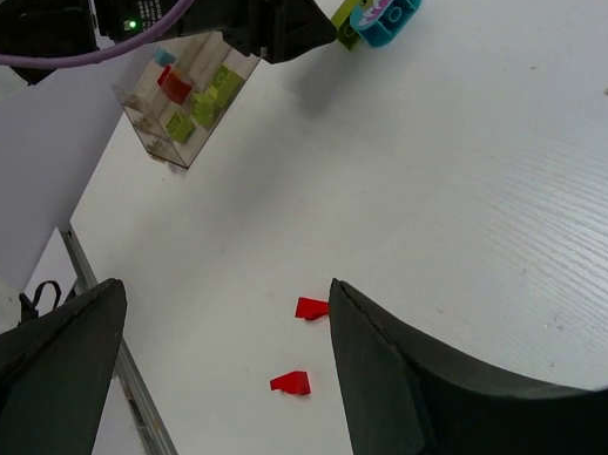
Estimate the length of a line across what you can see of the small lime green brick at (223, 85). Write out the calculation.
Real size ≈ 4.1 cm
Edges: (214, 99), (232, 72)
Size in pixels = √((232 − 214)² + (99 − 72)²) = 32 px
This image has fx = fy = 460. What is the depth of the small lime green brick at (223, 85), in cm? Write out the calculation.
Distance = focal length × real size ÷ size in pixels = 460 × 4.1 ÷ 32 = 58.9 cm
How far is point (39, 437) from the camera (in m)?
0.088
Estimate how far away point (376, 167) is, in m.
0.414
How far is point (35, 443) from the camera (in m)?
0.086
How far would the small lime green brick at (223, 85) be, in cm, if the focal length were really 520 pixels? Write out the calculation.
Distance = focal length × real size ÷ size in pixels = 520 × 4.1 ÷ 32 = 66.6 cm
